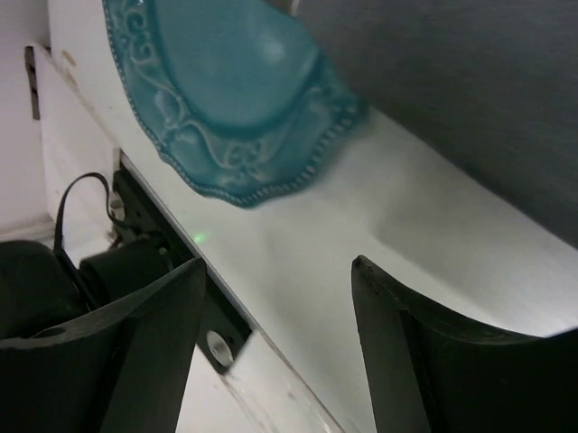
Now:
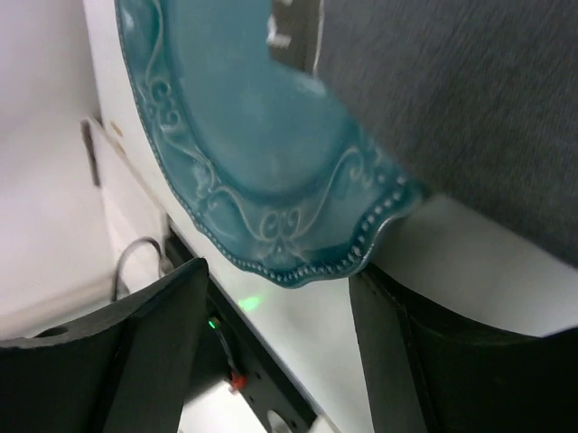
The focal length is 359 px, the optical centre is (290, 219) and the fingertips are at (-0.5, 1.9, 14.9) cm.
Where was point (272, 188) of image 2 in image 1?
[240, 122]
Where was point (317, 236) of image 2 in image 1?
[277, 161]
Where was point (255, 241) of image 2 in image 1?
[218, 169]
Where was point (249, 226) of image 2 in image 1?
[214, 156]
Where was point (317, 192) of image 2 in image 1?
[280, 125]
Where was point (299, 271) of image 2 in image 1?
[259, 191]
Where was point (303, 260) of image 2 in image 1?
[263, 182]
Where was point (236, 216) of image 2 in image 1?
[202, 148]
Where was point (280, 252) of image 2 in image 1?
[242, 177]
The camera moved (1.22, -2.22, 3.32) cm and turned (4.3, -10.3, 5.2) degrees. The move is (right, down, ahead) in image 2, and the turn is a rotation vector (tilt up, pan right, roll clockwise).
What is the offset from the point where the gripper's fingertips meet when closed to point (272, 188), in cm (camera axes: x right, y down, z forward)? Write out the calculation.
Match in image 1: (240, 122)
Lens distortion: small
With the camera's turn undone = (240, 122) rotated by (-4.3, 10.3, -5.2) degrees = (298, 153)
Disparity in y = 153 − 188 = -35 px
Pixels from centre = 153 − 219 = -66 px
Depth = (focal length × move down − pixels from centre × move ahead) / disparity = (359 × (-2.22) − (-66) × 3.32) / (-35) = (-796.98 − (-219.12)) / (-35) = -577.86 / (-35) = 16.5 cm
Right of the camera = (x − centre x) × depth / focal length = (272 − 290) × 16.5 / 359 = -0.8 cm
Down from the camera = (y − centre y) × depth / focal length = (188 − 219) × 16.5 / 359 = -1.4 cm
Offset = (right, down, depth) − fingertips = (-0.8, -1.4, 16.5) − (-0.5, 1.9, 14.9) = (-0.3, -3.3, 1.6) cm
Would the fingertips close on that exact spot? no
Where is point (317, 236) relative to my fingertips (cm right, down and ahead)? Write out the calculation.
Match in image 1: (277, 161)
Lens distortion: small
With the camera's turn undone = (277, 161) rotated by (-4.3, 10.3, -5.2) degrees = (338, 187)
Disparity in y = 187 − 236 = -49 px
Pixels from centre = 187 − 219 = -32 px
Depth = (focal length × move down − pixels from centre × move ahead) / disparity = (359 × (-2.22) − (-32) × 3.32) / (-49) = (-796.98 − (-106.24)) / (-49) = -690.74 / (-49) = 14.1 cm
Right of the camera = (x − centre x) × depth / focal length = (317 − 290) × 14.1 / 359 = 1.1 cm
Down from the camera = (y − centre y) × depth / focal length = (236 − 219) × 14.1 / 359 = 0.7 cm
Offset = (right, down, depth) − fingertips = (1.1, 0.7, 14.1) − (-0.5, 1.9, 14.9) = (1.6, -1.2, -0.8) cm
Would the fingertips close on that exact spot? maybe
